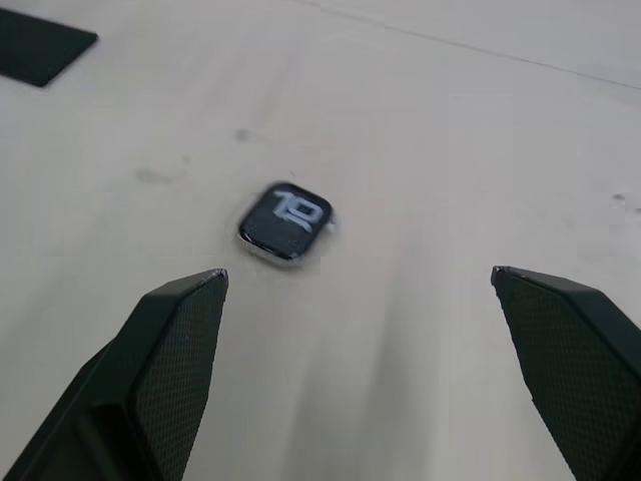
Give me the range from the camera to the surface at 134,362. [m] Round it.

0.06 meters

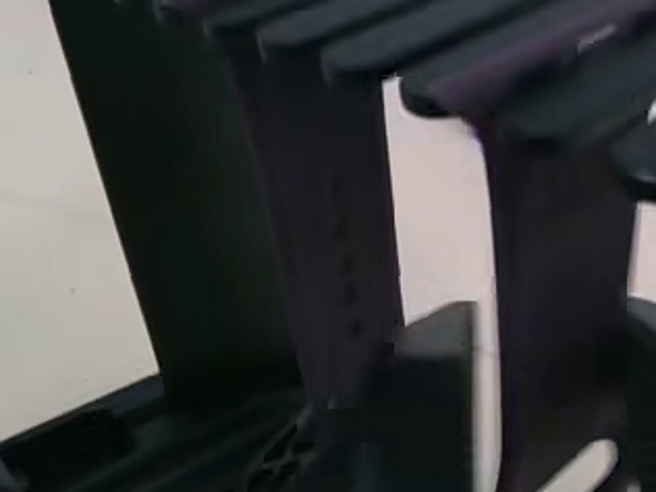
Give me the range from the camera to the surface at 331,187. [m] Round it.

0.10 meters

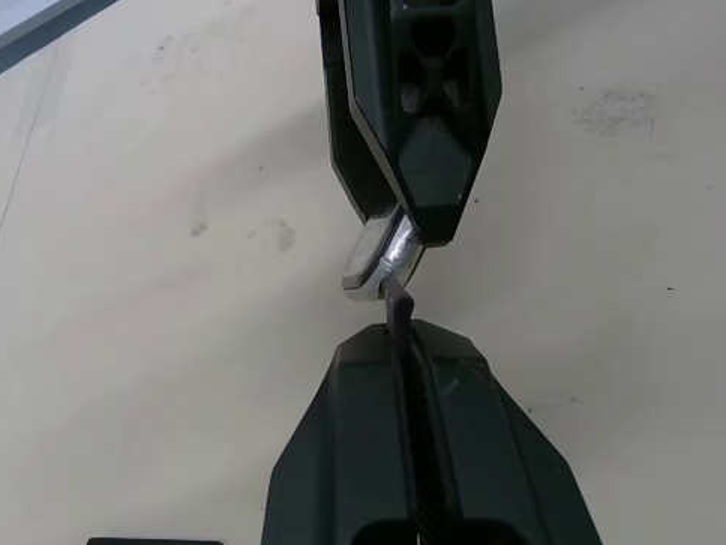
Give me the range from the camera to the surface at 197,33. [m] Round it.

0.43 meters

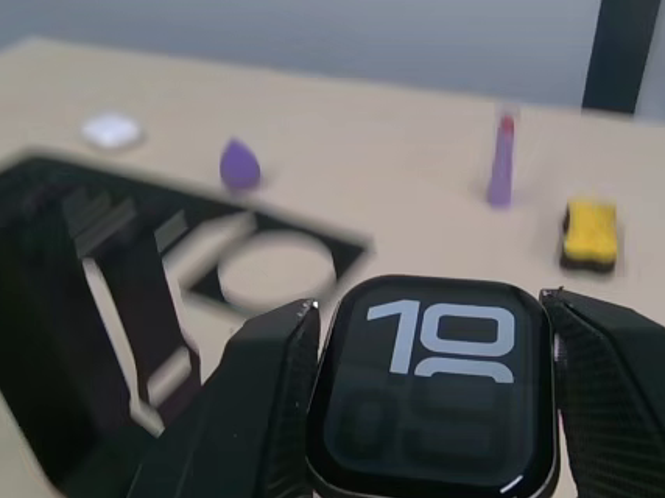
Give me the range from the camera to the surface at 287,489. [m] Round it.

0.07 meters

